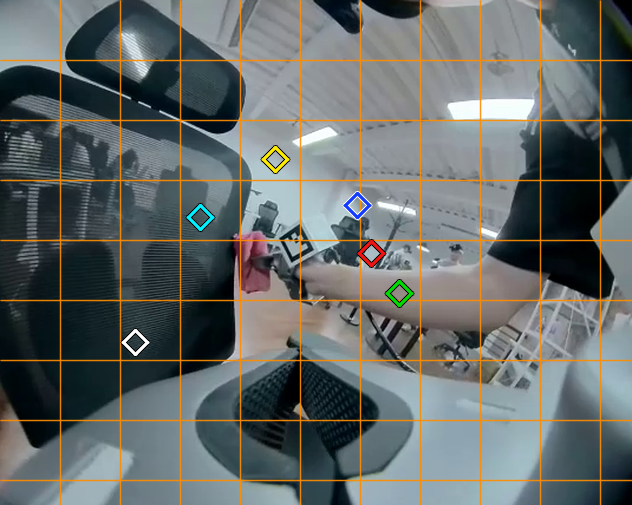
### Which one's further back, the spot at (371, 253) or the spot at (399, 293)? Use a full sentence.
Of the spot at (371, 253) and the spot at (399, 293), the camera is farther from the spot at (371, 253).

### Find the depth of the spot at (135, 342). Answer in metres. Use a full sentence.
The camera is separated from the spot at (135, 342) by 0.16 metres.

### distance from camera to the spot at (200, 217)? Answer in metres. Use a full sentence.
The camera sees the spot at (200, 217) at a depth of 0.27 metres.

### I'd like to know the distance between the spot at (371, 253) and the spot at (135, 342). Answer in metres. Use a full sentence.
The spot at (135, 342) lies at a distance from the spot at (371, 253) of about 4.27 metres.

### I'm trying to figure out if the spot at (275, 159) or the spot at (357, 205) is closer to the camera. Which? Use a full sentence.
Between the spot at (357, 205) and the spot at (275, 159), the nearer to the camera turns out to be the spot at (275, 159).

